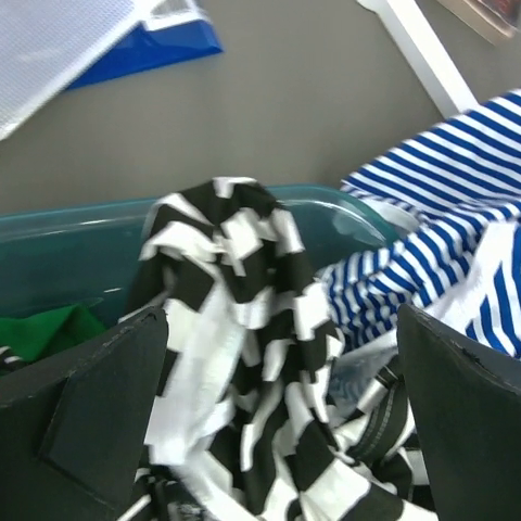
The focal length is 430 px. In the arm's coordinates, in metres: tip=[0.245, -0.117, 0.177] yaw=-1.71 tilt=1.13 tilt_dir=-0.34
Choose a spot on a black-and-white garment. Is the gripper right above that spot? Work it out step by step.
Black-and-white garment: at (228, 271)
Where the gripper would land: (236, 325)
Offset right in the picture ≈ -0.006 m
Offset up in the picture ≈ 0.024 m
Picture right, in the arm's axes = (cos(yaw), sin(yaw)) = (cos(-1.71), sin(-1.71)) = (-0.139, -0.990)
Picture up, in the arm's axes = (-sin(yaw), cos(yaw)) = (0.990, -0.139)
Move = offset right × picture right + offset up × picture up = -0.006 × (-0.139, -0.990) + 0.024 × (0.990, -0.139) = (0.025, 0.003) m
Goal = tip + move = (0.245, -0.117) + (0.025, 0.003) = (0.270, -0.114) m
Length of the move = √(0.025² + 0.003²) = 0.025 m
Lined up (within 0.02 m)? 0.025 ≥ 0.02, so no
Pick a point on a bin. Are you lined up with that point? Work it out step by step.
Bin: at (23, 233)
Where the gripper would land: (236, 325)
Offset right in the picture ≈ -0.097 m
Offset up in the picture ≈ 0.041 m
Picture right, in the arm's axes = (cos(yaw), sin(yaw)) = (cos(-1.71), sin(-1.71)) = (-0.139, -0.990)
Picture up, in the arm's axes = (-sin(yaw), cos(yaw)) = (0.990, -0.139)
Move = offset right × picture right + offset up × picture up = -0.097 × (-0.139, -0.990) + 0.041 × (0.990, -0.139) = (0.054, 0.090) m
Goal = tip + move = (0.245, -0.117) + (0.054, 0.090) = (0.299, -0.027) m
Length of the move = √(0.054² + 0.090²) = 0.105 m
Lined up (within 0.02 m)? 0.105 ≥ 0.02, so no
